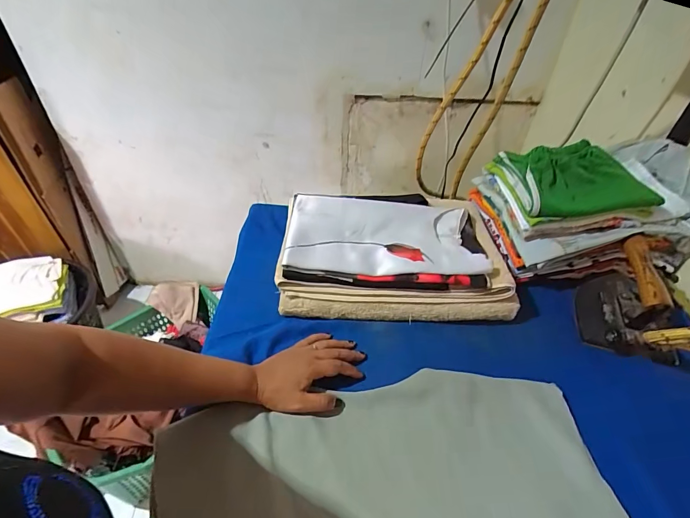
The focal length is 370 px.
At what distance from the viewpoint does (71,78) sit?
4.274 feet

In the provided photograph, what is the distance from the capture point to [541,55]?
109.7 centimetres

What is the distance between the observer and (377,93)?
50.25 inches

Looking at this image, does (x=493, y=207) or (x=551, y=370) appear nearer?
(x=551, y=370)

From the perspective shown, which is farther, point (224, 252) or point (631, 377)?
point (224, 252)

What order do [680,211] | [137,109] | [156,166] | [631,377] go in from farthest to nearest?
[156,166] → [137,109] → [680,211] → [631,377]

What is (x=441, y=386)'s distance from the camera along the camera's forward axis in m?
0.49

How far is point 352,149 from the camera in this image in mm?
1371

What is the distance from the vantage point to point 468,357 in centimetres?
58.4

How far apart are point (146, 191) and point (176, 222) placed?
174 mm

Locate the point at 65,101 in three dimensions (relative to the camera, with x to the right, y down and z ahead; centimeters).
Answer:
(-101.6, -57.4, 134.7)

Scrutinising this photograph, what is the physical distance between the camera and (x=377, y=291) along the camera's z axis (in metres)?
0.58

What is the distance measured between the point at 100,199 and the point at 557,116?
1.79m

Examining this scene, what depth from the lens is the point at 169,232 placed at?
164.4 cm

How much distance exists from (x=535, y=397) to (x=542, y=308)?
21.8 cm

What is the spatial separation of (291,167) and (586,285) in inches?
42.73

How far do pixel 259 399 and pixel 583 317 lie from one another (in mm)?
531

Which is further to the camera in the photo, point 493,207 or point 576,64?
point 576,64

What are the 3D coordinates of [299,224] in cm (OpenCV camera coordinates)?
(-8.0, -6.1, 64.8)

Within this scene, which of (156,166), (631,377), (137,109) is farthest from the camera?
(156,166)

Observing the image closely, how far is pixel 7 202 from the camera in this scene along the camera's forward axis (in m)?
1.40

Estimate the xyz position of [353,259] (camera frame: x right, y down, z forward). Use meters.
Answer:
(0.013, 0.000, 0.599)

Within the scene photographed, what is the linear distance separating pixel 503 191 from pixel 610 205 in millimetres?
168
